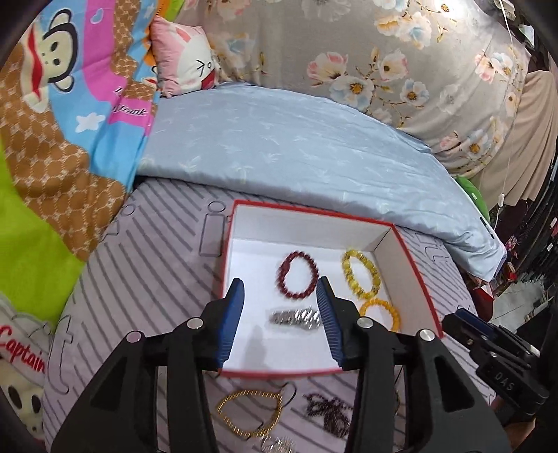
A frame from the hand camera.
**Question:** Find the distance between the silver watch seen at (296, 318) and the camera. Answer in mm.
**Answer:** approximately 205 mm

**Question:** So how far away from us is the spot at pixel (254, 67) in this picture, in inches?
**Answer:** approximately 31.6 in

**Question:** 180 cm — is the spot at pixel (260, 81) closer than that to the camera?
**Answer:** yes

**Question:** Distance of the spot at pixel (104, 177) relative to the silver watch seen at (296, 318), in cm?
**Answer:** approximately 35.4 cm

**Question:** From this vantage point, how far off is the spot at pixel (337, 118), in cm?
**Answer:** approximately 80.6 cm

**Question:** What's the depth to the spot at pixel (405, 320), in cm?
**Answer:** approximately 22.3 cm

